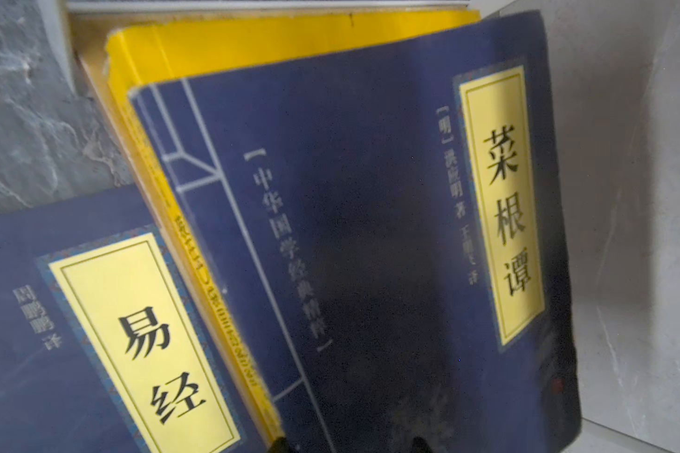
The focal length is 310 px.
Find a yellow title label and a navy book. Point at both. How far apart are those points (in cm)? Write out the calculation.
Yellow title label: pixel (494, 95), depth ~ 10.5 cm
Navy book: pixel (360, 171), depth ~ 8.3 cm
Gap in the image plane ~ 5.5 cm
Depth gap = 10.5 - 8.3 = 2.2 cm
Straight-line distance = sqrt(gap in the image plane**2 + depth gap**2) = sqrt(5.5**2 + 2.2**2) = 5.9 cm
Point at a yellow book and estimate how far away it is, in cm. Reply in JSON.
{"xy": [152, 53], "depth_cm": 7.1}
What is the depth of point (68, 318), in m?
0.104
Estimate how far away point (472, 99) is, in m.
0.101
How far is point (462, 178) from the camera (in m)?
0.103
